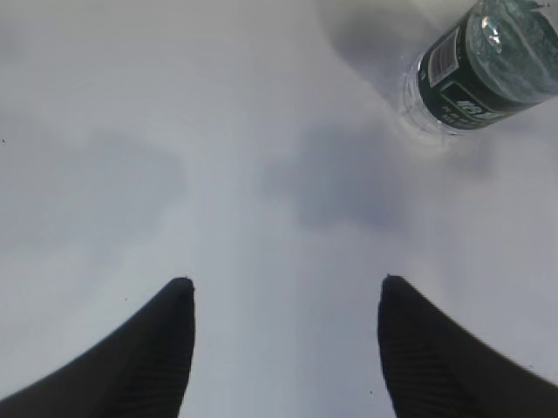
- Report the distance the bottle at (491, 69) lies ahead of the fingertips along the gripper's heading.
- 103 mm
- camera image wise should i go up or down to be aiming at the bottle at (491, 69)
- up
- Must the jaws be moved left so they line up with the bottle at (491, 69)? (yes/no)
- no
